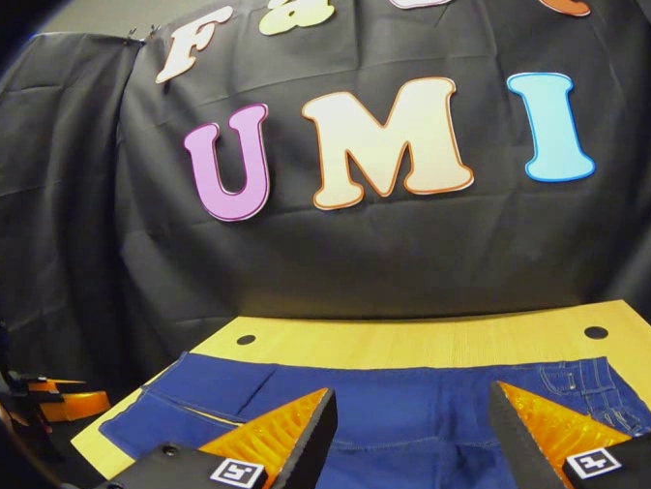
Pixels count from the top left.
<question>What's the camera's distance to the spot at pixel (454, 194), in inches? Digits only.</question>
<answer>22.9</answer>
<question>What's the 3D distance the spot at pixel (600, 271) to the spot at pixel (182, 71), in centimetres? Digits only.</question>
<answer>133.8</answer>
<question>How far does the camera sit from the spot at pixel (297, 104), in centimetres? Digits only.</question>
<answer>66.3</answer>
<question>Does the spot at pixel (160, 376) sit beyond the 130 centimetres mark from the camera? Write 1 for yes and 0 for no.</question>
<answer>0</answer>
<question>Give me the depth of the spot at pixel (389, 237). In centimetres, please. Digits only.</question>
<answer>65.0</answer>
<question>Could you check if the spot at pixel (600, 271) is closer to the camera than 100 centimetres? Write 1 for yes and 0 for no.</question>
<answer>1</answer>
